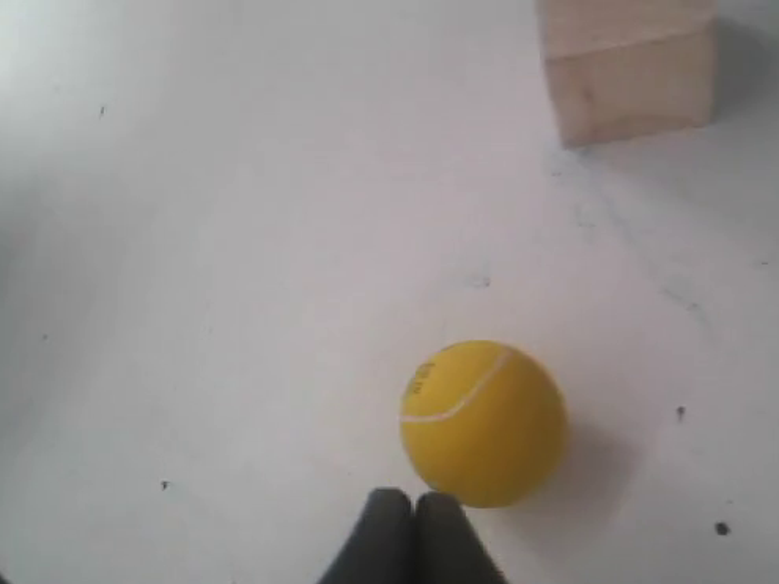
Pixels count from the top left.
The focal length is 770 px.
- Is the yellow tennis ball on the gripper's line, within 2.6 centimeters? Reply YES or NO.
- NO
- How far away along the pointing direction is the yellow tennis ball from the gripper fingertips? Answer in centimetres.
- Approx. 11.8 centimeters
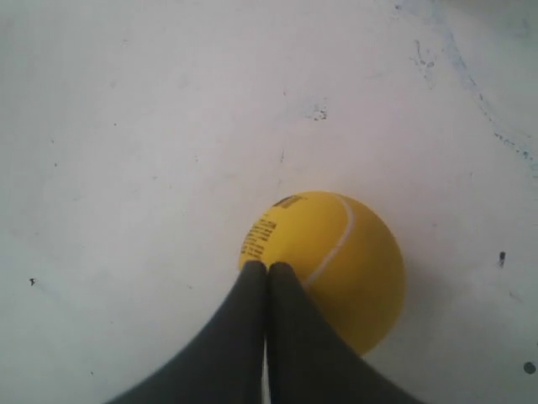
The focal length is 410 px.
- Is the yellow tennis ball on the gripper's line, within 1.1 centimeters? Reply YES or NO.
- NO
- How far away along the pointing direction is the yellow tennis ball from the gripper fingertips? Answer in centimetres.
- Approx. 0.7 centimeters
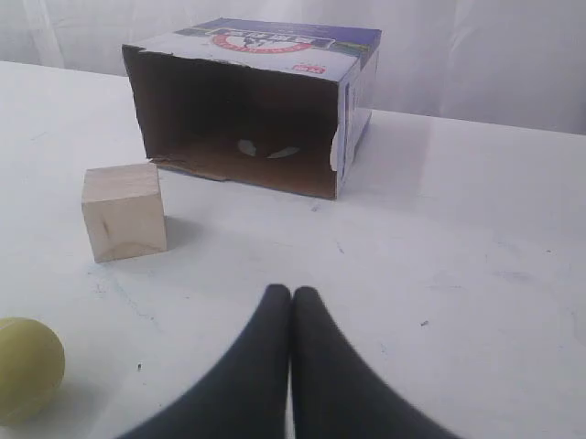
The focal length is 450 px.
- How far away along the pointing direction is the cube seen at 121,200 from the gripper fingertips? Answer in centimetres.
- Approx. 24.7 centimeters
